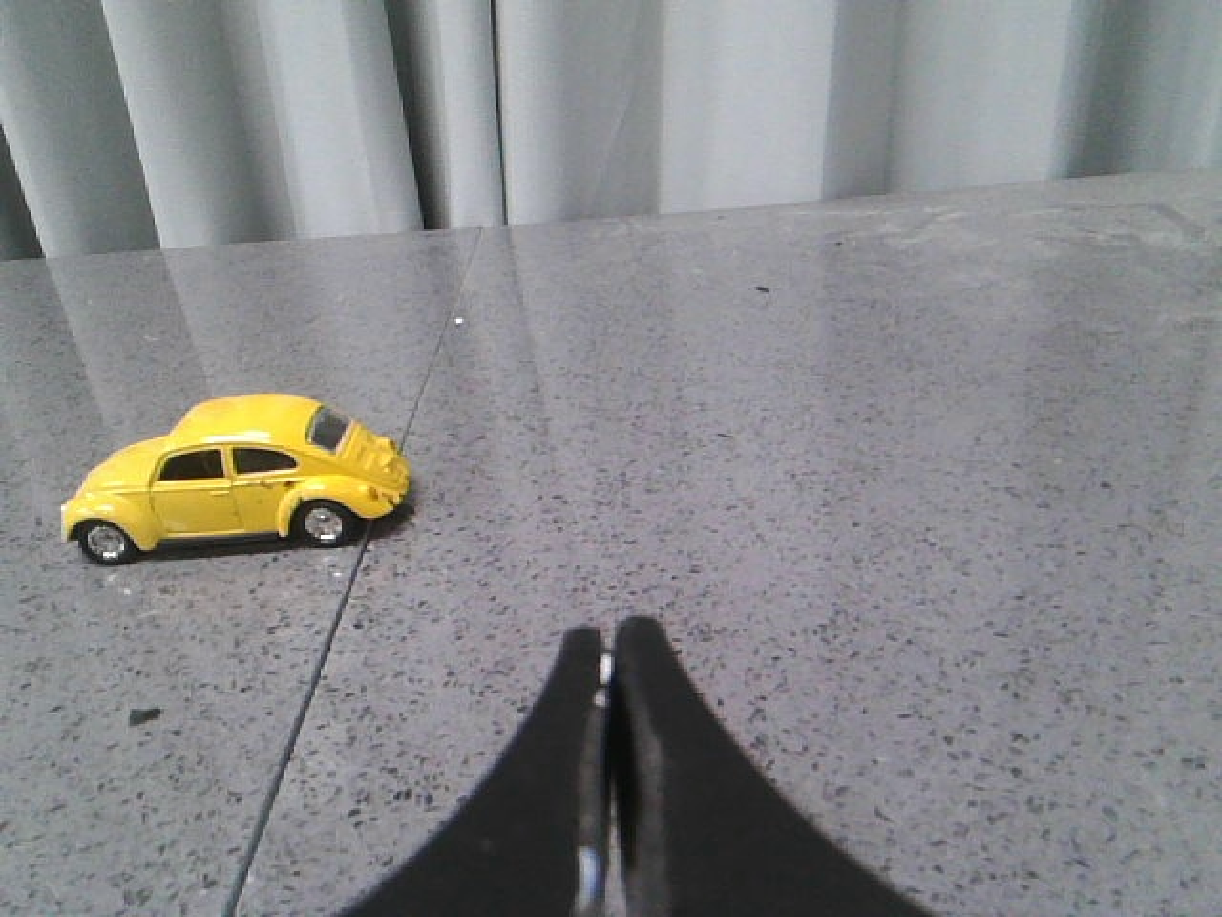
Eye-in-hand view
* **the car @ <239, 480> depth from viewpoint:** 293 millimeters
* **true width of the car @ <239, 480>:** 46 millimeters
